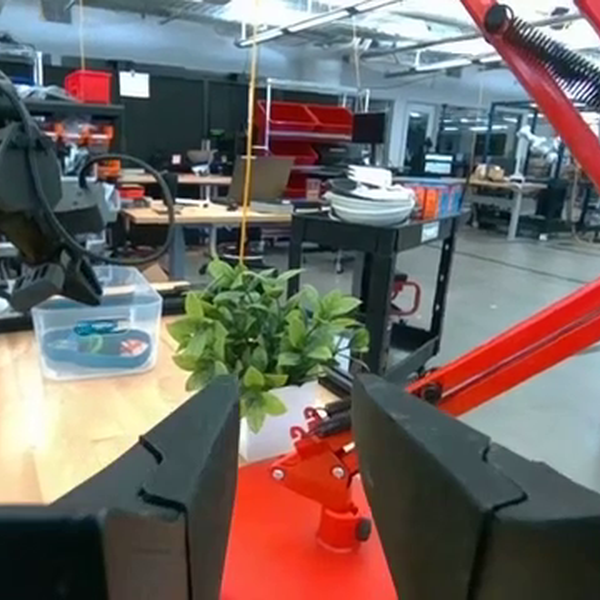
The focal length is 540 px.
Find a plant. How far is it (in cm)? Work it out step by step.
Location: (255, 334)
Opposite edges: (190, 292), (320, 374)
Size in the image = sqrt((320 - 190)^2 + (374 - 292)^2) = 154 px
Actual size: about 11.6 cm
Distance from the camera = focal length * actual size / size in the image = 540 * 11.6 / 154 = 40.7 cm
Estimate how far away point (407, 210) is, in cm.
193.3
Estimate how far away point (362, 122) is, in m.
4.707
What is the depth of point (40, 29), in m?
4.554
